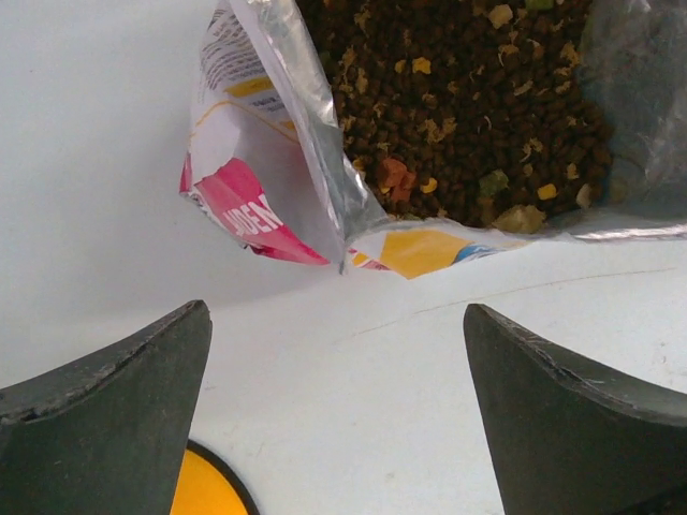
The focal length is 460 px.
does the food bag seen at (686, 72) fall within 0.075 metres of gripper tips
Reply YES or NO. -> NO
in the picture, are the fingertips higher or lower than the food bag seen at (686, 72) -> lower
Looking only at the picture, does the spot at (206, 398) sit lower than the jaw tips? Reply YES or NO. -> YES
